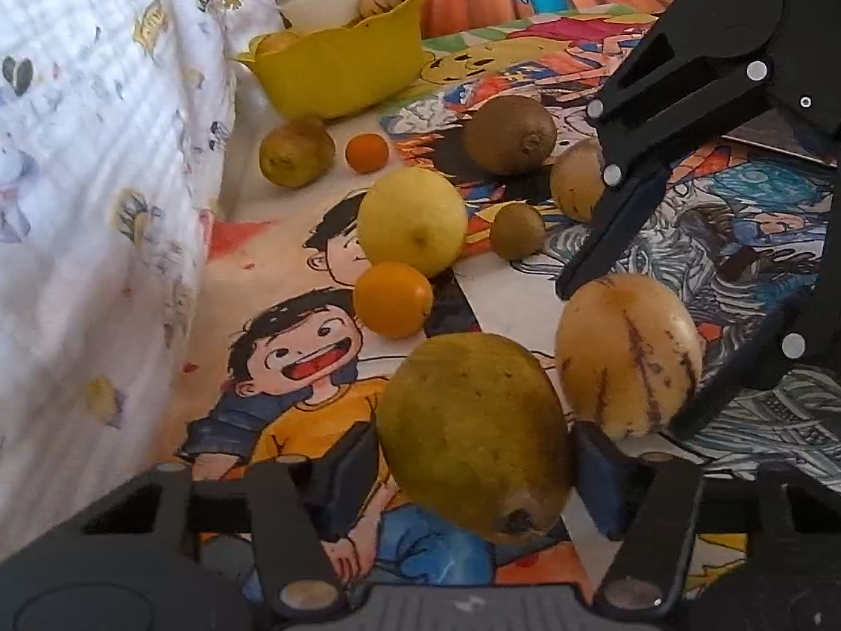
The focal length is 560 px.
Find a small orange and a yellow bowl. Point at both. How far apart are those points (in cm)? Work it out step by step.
Small orange: at (394, 295), depth: about 23.4 cm
Yellow bowl: at (332, 73), depth: about 47.7 cm
Difference across the image: about 22.9 cm
Depth difference = 47.7 - 23.4 = 24.3 cm
Total distance = sqrt(difference across the image^2 + depth difference^2) = sqrt(22.9^2 + 24.3^2) = 33.4 cm
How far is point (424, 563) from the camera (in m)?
0.152
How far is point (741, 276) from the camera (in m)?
0.216
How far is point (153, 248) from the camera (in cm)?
19.3
